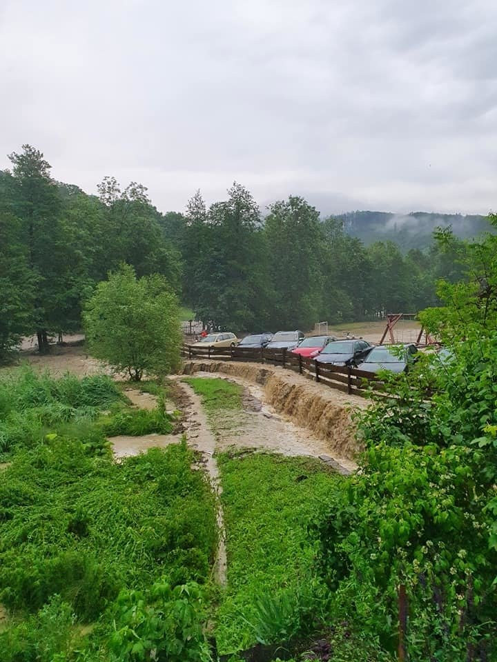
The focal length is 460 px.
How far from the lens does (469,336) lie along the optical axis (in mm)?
3814

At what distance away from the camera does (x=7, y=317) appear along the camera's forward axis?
32.5 m

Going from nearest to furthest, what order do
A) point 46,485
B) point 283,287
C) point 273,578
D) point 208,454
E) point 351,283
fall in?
1. point 273,578
2. point 46,485
3. point 208,454
4. point 283,287
5. point 351,283

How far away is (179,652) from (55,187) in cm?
4140

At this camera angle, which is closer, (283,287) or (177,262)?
(177,262)

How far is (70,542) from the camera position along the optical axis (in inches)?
268

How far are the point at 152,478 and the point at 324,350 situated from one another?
12628 mm

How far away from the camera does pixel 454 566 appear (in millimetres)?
2648

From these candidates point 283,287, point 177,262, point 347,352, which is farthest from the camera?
point 283,287

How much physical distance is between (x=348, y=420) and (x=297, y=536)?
21.3 ft

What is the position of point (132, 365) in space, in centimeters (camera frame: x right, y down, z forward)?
(-598, 179, 2359)

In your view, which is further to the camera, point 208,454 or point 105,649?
point 208,454

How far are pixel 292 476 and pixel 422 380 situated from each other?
237 inches

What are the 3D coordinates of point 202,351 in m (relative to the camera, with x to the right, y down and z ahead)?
(-3.10, 1.37, 30.94)

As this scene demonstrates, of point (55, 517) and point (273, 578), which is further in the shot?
point (55, 517)

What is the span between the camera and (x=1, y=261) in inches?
1303

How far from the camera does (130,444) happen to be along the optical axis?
44.4ft

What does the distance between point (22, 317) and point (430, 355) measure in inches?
1340

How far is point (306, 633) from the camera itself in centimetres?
424

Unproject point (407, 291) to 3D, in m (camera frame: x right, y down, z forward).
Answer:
(27.16, -6.77, 78.31)

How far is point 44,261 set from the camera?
37188mm

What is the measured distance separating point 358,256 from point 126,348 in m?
59.5

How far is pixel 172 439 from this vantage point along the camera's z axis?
14055mm
